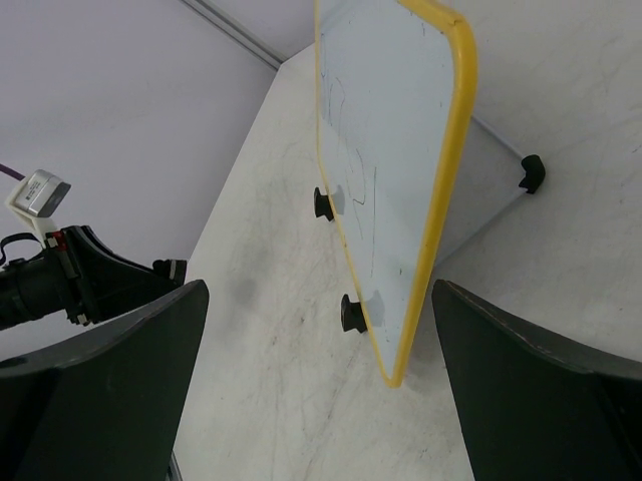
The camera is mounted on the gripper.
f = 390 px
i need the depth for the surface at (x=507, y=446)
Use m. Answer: 0.091 m
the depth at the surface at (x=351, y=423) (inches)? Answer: 11.5 in
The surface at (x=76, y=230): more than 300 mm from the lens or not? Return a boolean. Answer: True
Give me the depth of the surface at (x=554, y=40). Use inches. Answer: 11.2 in
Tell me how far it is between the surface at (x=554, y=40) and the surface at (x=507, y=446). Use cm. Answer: 30.3 cm
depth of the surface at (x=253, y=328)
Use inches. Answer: 18.8 in
